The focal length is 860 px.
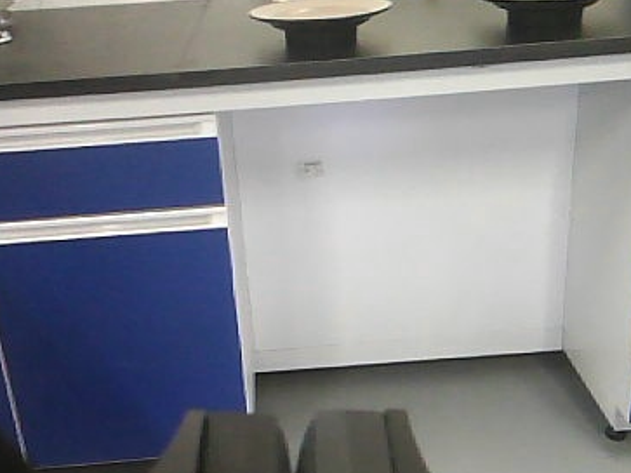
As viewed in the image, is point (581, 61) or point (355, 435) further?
point (581, 61)

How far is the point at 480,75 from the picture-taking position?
1.239 metres

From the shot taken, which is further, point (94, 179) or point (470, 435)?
point (470, 435)

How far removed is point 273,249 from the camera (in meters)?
1.731

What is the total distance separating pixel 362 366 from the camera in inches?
73.71

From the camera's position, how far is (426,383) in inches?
70.78

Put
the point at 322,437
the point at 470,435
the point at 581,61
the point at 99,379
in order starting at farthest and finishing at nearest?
the point at 470,435, the point at 99,379, the point at 581,61, the point at 322,437

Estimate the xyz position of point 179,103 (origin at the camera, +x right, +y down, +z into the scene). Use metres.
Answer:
(-0.196, -0.192, 1.236)

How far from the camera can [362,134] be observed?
1.647 m

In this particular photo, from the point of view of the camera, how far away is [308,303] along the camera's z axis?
5.850 ft

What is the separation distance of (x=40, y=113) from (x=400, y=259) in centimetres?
80.1

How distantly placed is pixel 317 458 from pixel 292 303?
1.684 m

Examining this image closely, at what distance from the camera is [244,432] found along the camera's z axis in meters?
0.110

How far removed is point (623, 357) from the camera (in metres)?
1.519

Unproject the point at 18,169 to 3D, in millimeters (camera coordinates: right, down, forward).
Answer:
(-445, -100, 1280)

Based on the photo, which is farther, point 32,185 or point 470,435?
point 470,435

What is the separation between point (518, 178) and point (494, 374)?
1.383 ft

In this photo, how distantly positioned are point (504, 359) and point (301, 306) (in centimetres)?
46.1

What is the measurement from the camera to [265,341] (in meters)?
1.813

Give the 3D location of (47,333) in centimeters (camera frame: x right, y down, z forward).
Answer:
(-43.7, 15.8, 139.3)

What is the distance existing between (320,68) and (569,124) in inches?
25.57

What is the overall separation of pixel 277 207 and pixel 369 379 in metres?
0.430

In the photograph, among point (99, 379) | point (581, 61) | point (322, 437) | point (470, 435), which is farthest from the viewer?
point (470, 435)
